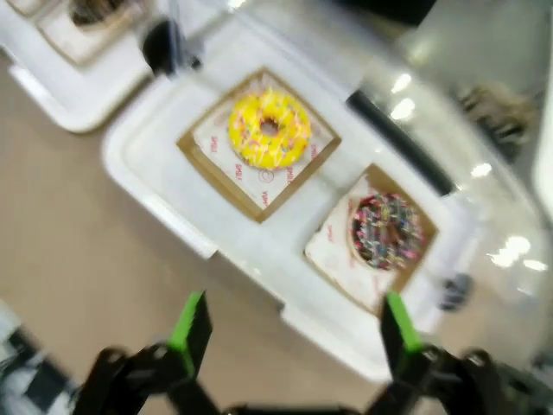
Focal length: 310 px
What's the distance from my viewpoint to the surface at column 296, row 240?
The surface at column 296, row 240 has a depth from the camera of 36.1 cm.
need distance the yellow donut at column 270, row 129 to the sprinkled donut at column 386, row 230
The 3D distance between the yellow donut at column 270, row 129 and the sprinkled donut at column 386, row 230 comes to 17.6 cm.
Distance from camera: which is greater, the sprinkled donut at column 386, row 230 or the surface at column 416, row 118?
Of the two, the sprinkled donut at column 386, row 230 and the surface at column 416, row 118, the farther is the sprinkled donut at column 386, row 230.
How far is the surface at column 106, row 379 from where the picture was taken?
Relative to the camera, the surface at column 106, row 379 sits at a depth of 8.0 cm.
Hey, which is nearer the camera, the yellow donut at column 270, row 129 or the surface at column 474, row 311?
Of the yellow donut at column 270, row 129 and the surface at column 474, row 311, the one in front from the camera's view is the yellow donut at column 270, row 129.
